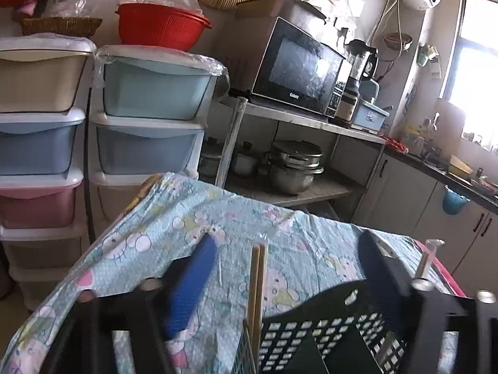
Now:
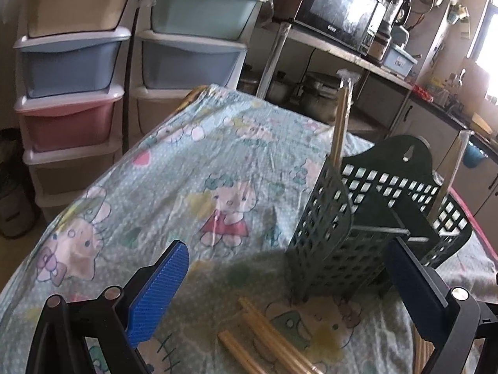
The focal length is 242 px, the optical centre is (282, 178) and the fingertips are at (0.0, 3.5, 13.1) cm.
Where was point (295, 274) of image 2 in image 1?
out of view
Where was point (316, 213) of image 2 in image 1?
[241, 368]
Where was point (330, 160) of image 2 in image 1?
[248, 327]
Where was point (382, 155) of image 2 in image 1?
[316, 305]
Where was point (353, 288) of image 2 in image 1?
out of view
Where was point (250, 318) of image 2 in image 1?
out of view
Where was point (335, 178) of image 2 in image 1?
[250, 351]
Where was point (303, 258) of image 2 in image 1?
out of view
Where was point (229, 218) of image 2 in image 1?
[169, 348]
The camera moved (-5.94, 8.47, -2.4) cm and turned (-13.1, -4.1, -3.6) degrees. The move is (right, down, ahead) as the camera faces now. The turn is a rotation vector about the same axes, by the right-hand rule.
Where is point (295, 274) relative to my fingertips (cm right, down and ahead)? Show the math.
In image 1: out of view, so can't triangulate
Depth by eye ≈ 22.0 cm
Right of the camera ≈ 1.2 cm
Down from the camera ≈ 9.2 cm
From the fingertips = (right, down, depth) - fingertips = (1.2, 9.2, 22.0) - (0.0, 3.5, 13.1) = (1.2, 5.7, 8.9) cm
If I closed now, would that point be between the fingertips? no
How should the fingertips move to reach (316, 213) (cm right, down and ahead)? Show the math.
In image 1: (241, 368)
Lens distortion: too large to triangulate
Depth by eye ≈ 20.7 cm
Right of the camera = (x - centre x) × depth / focal length = (316 - 282) × 20.7 / 242 = 2.9 cm
Down from the camera = (y - centre y) × depth / focal length = (213 - 178) × 20.7 / 242 = 3.0 cm
From the fingertips = (right, down, depth) - fingertips = (2.9, 3.0, 20.7) - (0.0, 3.5, 13.1) = (2.9, -0.5, 7.6) cm
If I closed now, would that point be between the fingertips? no
